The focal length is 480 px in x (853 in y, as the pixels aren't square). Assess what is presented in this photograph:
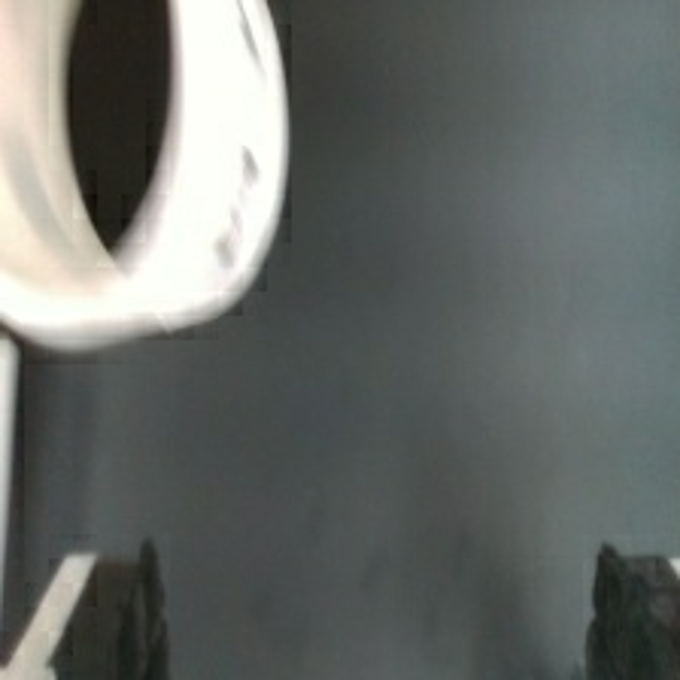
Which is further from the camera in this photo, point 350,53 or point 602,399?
point 602,399

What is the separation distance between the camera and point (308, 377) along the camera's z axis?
0.204 metres

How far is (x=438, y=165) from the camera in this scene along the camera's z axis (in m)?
0.201

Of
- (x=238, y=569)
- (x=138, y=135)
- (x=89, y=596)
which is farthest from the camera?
(x=238, y=569)

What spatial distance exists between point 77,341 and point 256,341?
2.78 inches

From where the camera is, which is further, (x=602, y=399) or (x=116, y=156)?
(x=602, y=399)

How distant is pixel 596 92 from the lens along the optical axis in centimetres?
20.5

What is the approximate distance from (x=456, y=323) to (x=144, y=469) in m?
0.137

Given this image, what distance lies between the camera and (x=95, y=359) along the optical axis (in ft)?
0.638

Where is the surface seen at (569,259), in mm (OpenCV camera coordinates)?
(98, -19, 211)

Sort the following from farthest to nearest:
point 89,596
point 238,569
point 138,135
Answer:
1. point 238,569
2. point 138,135
3. point 89,596

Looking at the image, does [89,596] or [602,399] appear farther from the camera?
[602,399]

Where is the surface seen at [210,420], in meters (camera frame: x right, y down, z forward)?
(-0.056, 0.020, 0.202)

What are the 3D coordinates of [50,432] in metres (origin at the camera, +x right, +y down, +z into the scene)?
(-0.120, 0.022, 0.195)

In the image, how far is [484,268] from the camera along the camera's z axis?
20.8 centimetres

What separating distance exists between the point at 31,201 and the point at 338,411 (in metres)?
0.118

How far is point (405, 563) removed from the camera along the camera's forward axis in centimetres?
21.8

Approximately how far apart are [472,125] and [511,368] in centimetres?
6.3

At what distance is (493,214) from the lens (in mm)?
206

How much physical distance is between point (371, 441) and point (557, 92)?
0.115m

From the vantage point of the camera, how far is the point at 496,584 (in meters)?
0.223

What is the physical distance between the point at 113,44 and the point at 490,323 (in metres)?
0.165

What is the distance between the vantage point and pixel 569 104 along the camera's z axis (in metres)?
0.204
